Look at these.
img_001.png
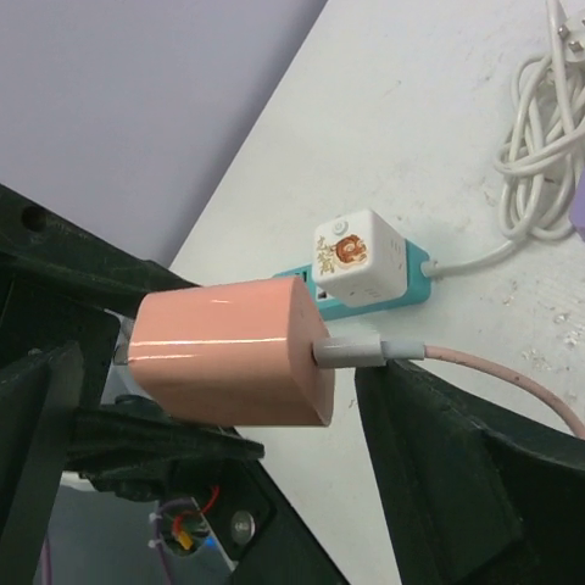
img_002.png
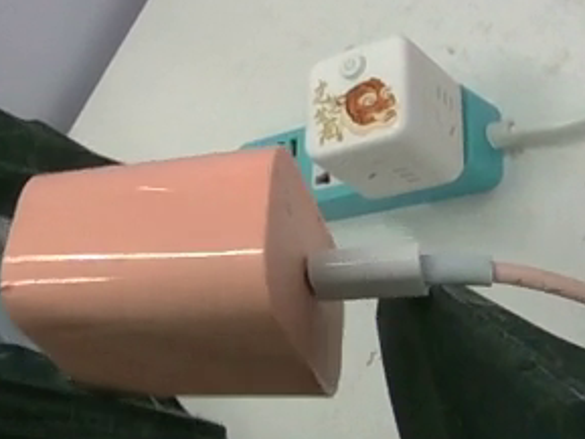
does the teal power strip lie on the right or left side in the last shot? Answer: right
